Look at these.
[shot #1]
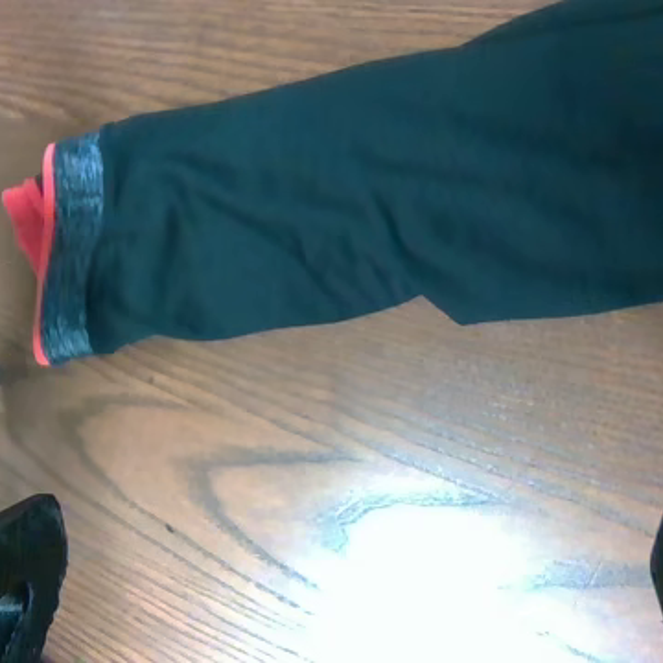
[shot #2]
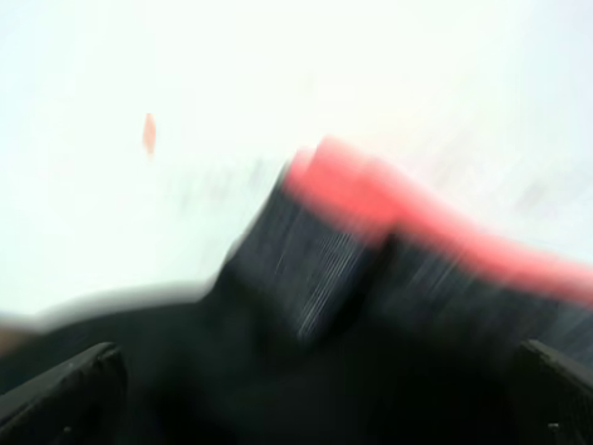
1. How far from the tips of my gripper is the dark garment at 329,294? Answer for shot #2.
1.9 inches
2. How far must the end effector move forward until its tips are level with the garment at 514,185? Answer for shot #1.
10.0 inches
